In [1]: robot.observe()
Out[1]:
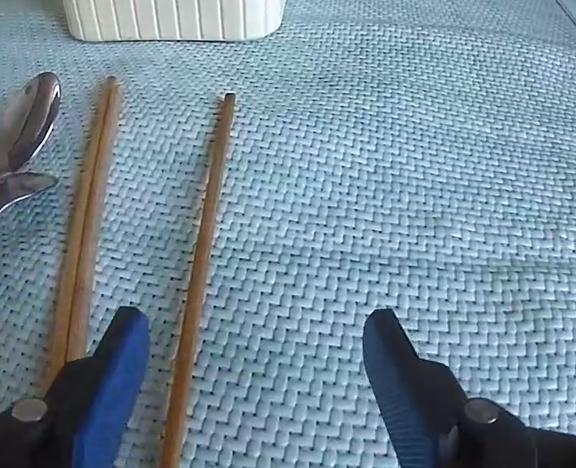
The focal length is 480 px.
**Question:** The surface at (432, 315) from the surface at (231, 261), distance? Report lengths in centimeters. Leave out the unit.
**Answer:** 8.0

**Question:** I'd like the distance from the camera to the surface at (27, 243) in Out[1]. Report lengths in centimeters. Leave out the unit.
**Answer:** 18.4

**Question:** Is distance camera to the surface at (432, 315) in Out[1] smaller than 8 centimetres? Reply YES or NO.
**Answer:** NO.

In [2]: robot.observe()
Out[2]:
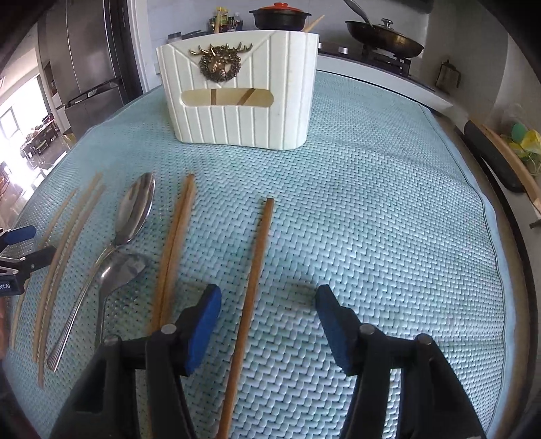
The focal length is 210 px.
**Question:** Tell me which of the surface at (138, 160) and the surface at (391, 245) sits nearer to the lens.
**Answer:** surface at (391, 245)

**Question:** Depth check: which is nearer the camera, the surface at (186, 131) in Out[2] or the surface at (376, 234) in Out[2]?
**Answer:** surface at (376, 234) in Out[2]

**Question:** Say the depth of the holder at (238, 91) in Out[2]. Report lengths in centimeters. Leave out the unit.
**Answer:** 15.5

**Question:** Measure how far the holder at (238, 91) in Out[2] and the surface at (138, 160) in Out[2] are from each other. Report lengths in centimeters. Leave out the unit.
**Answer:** 14.7

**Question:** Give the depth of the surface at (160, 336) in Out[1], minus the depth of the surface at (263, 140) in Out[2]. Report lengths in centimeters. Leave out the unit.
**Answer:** -3.1

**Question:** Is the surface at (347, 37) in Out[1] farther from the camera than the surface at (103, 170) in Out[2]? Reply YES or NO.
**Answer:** YES.

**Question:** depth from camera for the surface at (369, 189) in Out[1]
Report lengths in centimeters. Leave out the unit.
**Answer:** 21.6

